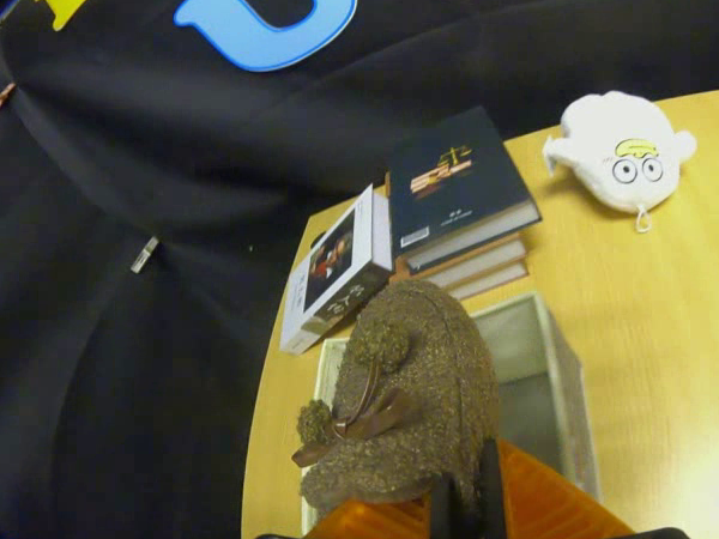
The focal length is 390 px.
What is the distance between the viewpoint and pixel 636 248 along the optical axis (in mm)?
368

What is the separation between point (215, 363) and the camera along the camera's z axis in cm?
95.2

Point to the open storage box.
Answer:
[550, 368]

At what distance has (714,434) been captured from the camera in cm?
20.5

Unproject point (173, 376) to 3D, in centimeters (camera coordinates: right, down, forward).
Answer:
(-47.5, 28.1, 85.8)

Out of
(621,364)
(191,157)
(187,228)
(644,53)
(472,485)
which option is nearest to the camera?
(472,485)

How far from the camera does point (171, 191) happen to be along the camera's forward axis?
87.2cm

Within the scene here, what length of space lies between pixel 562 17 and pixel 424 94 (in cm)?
30.9

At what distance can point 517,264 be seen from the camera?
43.5 cm

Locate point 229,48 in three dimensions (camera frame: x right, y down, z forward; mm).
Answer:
(-288, -476, 616)

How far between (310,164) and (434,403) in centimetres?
76.9

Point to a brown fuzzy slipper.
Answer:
(411, 391)

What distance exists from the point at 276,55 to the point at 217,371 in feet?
2.713

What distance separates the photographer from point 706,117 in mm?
392

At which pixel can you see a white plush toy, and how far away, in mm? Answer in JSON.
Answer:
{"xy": [621, 152], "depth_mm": 350}

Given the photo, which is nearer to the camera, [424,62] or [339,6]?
[339,6]

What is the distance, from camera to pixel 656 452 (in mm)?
236

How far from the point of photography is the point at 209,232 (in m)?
0.960

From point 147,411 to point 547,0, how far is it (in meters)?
1.236

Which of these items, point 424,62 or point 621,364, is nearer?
point 621,364
